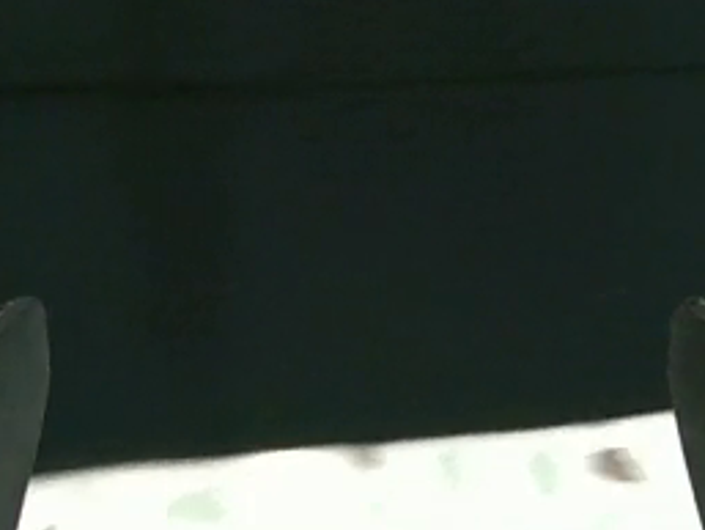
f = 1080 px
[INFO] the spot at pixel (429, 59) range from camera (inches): 14.0
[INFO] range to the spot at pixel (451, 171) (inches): 14.3
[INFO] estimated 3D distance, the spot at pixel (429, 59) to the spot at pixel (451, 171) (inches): 1.5
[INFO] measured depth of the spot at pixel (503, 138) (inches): 14.4
